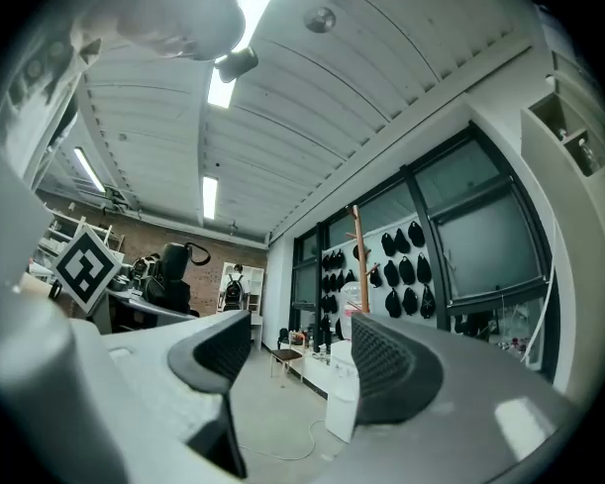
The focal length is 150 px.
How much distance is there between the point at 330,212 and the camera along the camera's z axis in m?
2.513

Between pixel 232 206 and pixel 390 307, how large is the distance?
10.309ft

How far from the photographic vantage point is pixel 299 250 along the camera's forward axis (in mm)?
3468

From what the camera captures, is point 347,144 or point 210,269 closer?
point 347,144

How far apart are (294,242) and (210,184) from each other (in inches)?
87.93

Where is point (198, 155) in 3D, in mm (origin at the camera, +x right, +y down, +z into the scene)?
(-1335, -1109, 1521)

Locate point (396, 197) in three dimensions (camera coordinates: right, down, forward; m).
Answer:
(1.179, -0.550, 1.665)

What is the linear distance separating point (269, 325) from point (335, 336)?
5.373ft

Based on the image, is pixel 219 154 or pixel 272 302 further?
pixel 272 302

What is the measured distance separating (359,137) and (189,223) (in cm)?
406.0

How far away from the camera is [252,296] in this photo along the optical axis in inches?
137.87

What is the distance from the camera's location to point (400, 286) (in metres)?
1.356

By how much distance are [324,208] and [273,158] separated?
1.103 metres

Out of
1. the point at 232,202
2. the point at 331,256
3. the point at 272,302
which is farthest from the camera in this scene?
the point at 272,302

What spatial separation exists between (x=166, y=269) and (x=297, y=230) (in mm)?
3081

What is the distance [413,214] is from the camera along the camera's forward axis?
1.371 metres

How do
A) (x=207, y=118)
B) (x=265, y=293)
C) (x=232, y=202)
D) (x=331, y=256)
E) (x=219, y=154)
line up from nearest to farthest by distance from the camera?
(x=207, y=118) → (x=219, y=154) → (x=331, y=256) → (x=232, y=202) → (x=265, y=293)

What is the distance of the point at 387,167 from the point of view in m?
1.530

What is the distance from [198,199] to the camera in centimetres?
240.4

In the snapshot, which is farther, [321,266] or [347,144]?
[321,266]

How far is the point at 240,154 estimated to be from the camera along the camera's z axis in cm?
175.2

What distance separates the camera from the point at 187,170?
1881mm

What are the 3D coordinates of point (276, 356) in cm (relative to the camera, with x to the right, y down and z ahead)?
(-33.1, 153.7, 170.9)
